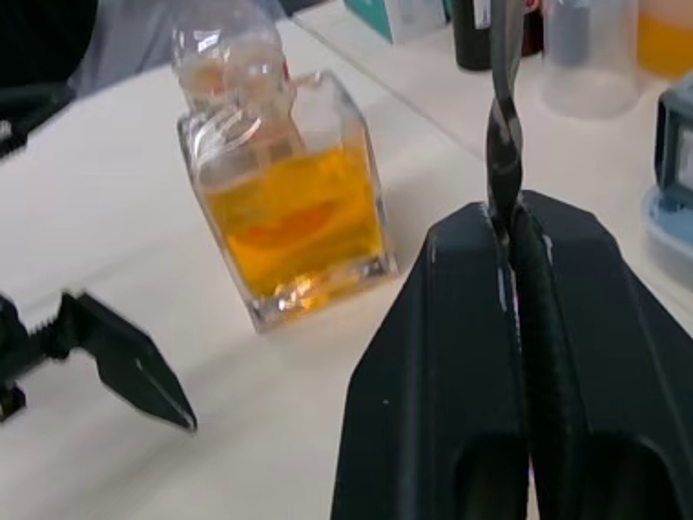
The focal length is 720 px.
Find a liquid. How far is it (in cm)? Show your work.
Position in the image: (298, 225)
Opposite edges: (234, 261), (376, 202)
Size in pixels = √((376 - 234)² + (261 - 202)²) = 154 px
Physical size ≈ 7.8 cm
Depth = focal length · physical size / size in pixels = 720 · 7.8 / 154 = 36.5 cm
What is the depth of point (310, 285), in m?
0.392
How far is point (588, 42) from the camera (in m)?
0.483
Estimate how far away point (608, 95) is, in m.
0.505
